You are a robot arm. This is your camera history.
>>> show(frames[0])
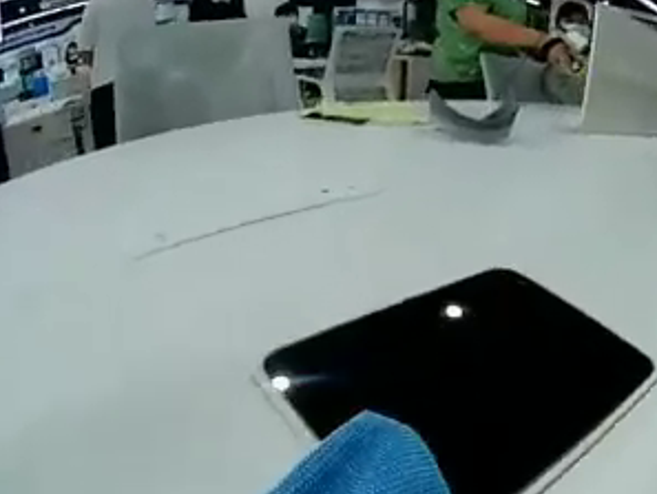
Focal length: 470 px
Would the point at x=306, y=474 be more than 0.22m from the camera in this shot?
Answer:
Nope
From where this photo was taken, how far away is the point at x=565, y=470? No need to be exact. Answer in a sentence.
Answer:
It's 0.20m away.
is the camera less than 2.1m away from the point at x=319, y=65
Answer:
Nope
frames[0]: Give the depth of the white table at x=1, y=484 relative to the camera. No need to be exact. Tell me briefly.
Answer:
Looks like 0.19m.
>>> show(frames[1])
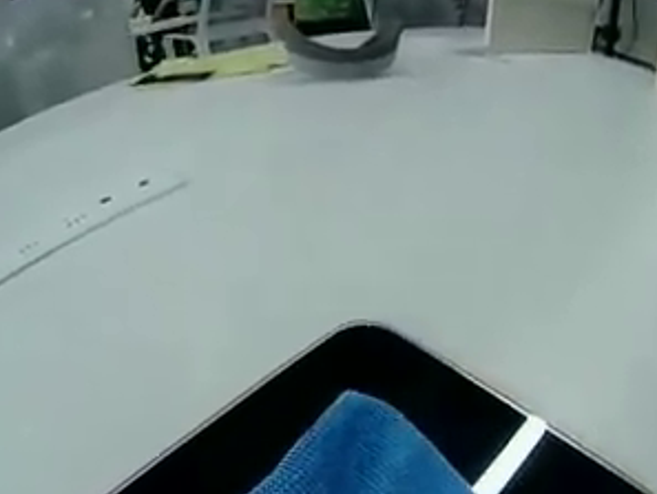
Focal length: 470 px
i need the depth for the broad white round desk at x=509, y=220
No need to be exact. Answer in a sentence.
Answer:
The broad white round desk at x=509, y=220 sits about 0.29m away.
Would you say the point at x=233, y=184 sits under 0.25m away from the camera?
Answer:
Nope
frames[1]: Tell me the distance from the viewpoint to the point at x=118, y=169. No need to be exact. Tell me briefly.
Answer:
About 0.41m.
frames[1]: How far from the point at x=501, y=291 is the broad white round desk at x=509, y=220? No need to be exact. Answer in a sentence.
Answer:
It's about 0.08m.
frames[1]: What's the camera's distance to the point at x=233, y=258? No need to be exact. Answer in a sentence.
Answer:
I'd estimate 0.26m.
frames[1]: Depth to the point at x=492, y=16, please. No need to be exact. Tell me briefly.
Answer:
Somewhere near 0.85m.
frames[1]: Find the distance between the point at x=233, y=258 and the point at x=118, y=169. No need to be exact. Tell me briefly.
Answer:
About 0.22m.
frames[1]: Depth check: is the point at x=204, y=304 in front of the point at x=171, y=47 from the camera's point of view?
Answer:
Yep
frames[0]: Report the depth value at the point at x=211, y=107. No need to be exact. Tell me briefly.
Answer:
Close to 1.10m.
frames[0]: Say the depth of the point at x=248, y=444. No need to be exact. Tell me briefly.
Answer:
0.22m or so.
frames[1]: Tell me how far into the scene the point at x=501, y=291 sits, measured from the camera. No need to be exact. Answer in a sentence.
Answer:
It's about 0.23m away.
